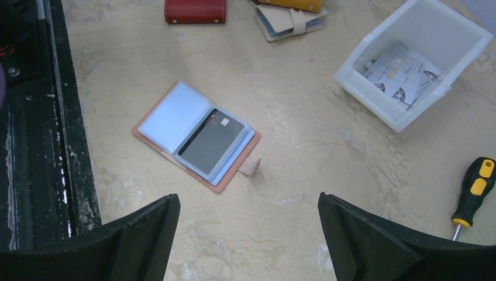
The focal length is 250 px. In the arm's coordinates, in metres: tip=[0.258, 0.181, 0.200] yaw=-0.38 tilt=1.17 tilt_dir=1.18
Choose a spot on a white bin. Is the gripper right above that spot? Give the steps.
White bin: pixel (433, 29)
Going straight down, the gripper lands at: (247, 236)
Offset right in the picture ≈ 0.284 m
Offset up in the picture ≈ 0.287 m
Picture right, in the arm's axes = (cos(yaw), sin(yaw)) = (cos(-0.38), sin(-0.38)) = (0.929, -0.371)
Picture up, in the arm's axes = (-sin(yaw), cos(yaw)) = (0.371, 0.929)
Move = offset right * picture right + offset up * picture up = 0.284 * (0.929, -0.371) + 0.287 * (0.371, 0.929) = (0.370, 0.161) m
Goal = tip + move = (0.258, 0.181) + (0.370, 0.161) = (0.628, 0.342) m
Distance to move = sqrt(0.370^2 + 0.161^2) = 0.404 m
Lined up (within 0.02 m)? 0.404 >= 0.02, so no
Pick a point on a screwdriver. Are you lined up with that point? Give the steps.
Screwdriver: pixel (479, 178)
Going straight down, the gripper lands at: (247, 236)
Offset right in the picture ≈ 0.297 m
Offset up in the picture ≈ 0.063 m
Picture right, in the arm's axes = (cos(yaw), sin(yaw)) = (cos(-0.38), sin(-0.38)) = (0.929, -0.371)
Picture up, in the arm's axes = (-sin(yaw), cos(yaw)) = (0.371, 0.929)
Move = offset right * picture right + offset up * picture up = 0.297 * (0.929, -0.371) + 0.063 * (0.371, 0.929) = (0.299, -0.052) m
Goal = tip + move = (0.258, 0.181) + (0.299, -0.052) = (0.557, 0.129) m
Distance to move = sqrt(0.299^2 + (-0.052)^2) = 0.303 m
Lined up (within 0.02 m)? 0.303 >= 0.02, so no
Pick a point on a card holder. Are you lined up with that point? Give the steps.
Card holder: pixel (285, 23)
Going straight down, the gripper lands at: (247, 236)
Offset right in the picture ≈ 0.063 m
Offset up in the picture ≈ 0.330 m
Picture right, in the arm's axes = (cos(yaw), sin(yaw)) = (cos(-0.38), sin(-0.38)) = (0.929, -0.371)
Picture up, in the arm's axes = (-sin(yaw), cos(yaw)) = (0.371, 0.929)
Move = offset right * picture right + offset up * picture up = 0.063 * (0.929, -0.371) + 0.330 * (0.371, 0.929) = (0.181, 0.283) m
Goal = tip + move = (0.258, 0.181) + (0.181, 0.283) = (0.439, 0.464) m
Distance to move = sqrt(0.181^2 + 0.283^2) = 0.336 m
Lined up (within 0.02 m)? 0.336 >= 0.02, so no
